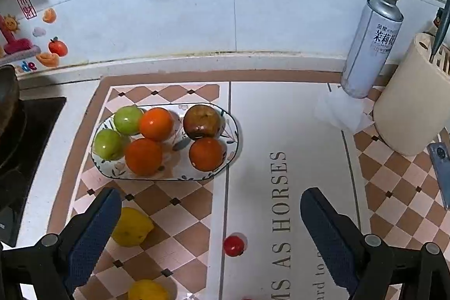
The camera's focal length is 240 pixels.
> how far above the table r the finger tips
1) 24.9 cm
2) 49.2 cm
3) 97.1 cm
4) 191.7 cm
1) 24.9 cm
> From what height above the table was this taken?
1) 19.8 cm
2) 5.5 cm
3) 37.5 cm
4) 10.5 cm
3) 37.5 cm
